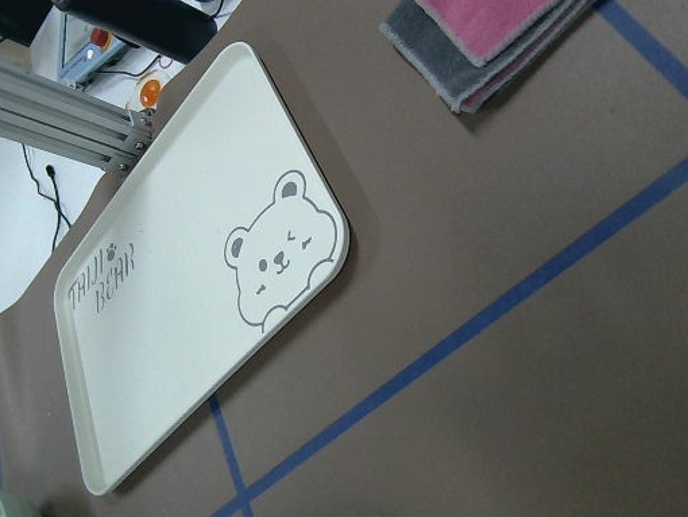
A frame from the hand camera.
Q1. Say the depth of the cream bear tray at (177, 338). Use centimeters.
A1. 55.0 centimeters.

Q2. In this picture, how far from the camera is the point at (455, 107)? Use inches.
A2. 15.0 inches.

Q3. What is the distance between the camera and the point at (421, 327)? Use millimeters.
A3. 386 millimeters.

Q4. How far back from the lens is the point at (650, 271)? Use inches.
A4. 12.0 inches.

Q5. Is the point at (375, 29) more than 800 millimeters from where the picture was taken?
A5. Nope.

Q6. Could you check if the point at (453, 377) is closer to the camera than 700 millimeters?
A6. Yep.

